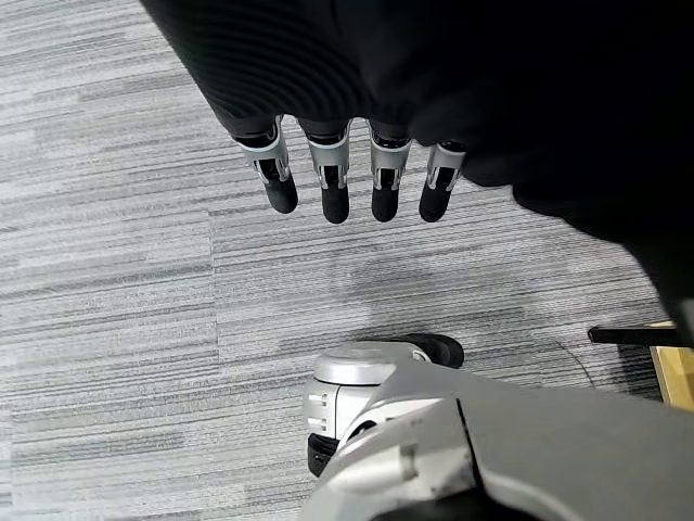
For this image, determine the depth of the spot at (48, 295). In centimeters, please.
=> 61
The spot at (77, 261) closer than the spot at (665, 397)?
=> no
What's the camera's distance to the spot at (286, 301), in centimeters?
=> 59
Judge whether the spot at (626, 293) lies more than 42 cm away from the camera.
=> yes
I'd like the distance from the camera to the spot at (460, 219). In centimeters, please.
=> 62
